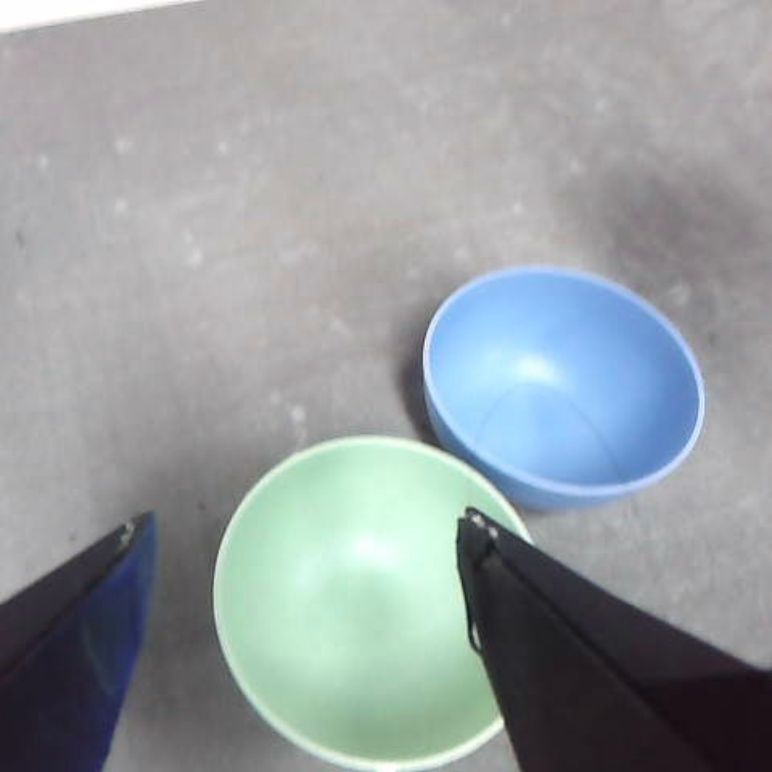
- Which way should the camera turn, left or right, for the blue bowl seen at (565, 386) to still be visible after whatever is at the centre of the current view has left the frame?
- right
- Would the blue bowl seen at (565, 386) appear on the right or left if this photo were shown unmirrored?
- right
